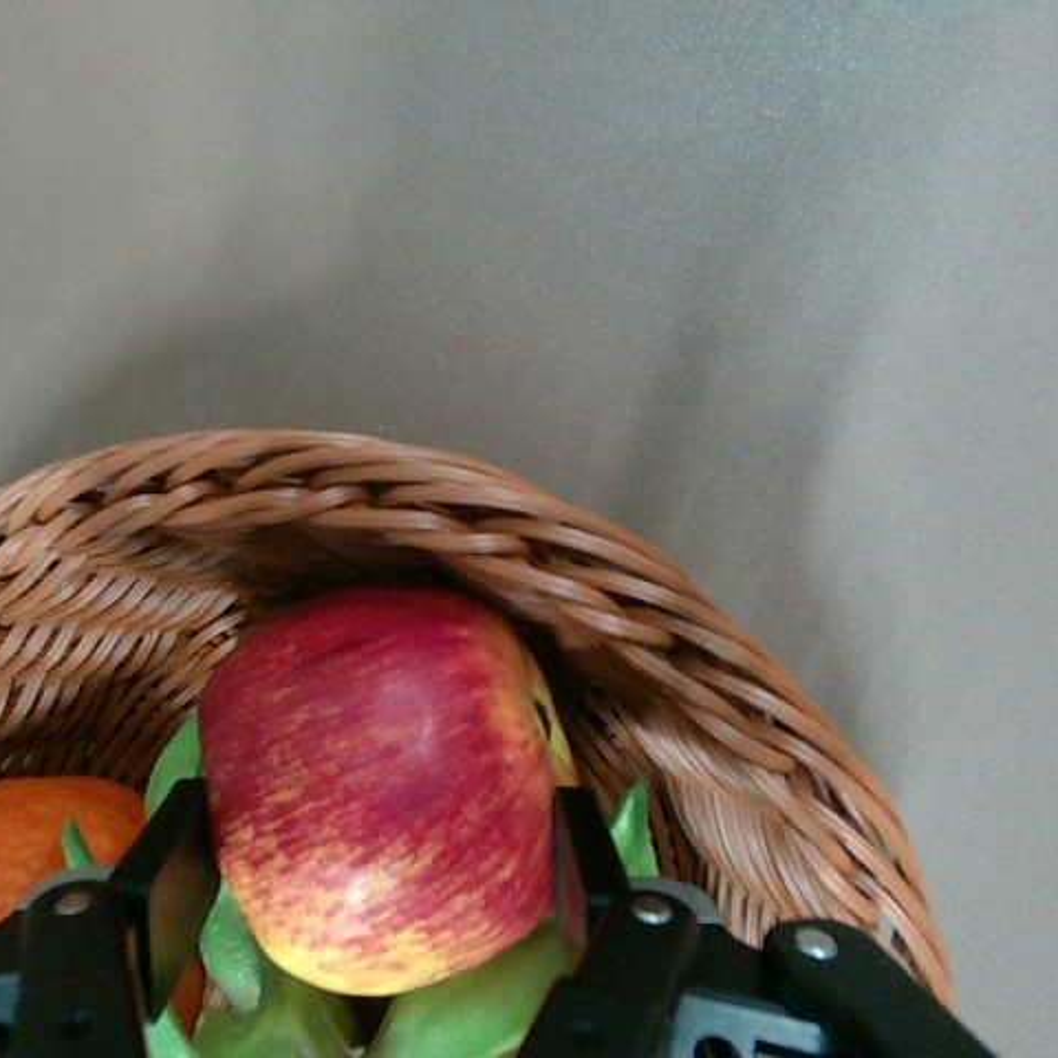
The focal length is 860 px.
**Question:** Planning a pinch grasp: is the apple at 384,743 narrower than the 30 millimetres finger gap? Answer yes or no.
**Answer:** no

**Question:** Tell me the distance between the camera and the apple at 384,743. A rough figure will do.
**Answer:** around 133 millimetres

